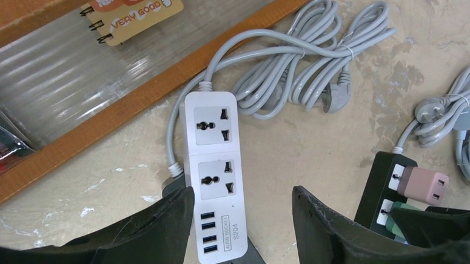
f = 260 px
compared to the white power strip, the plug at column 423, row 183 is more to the right in this shot.
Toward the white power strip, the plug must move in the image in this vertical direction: up.
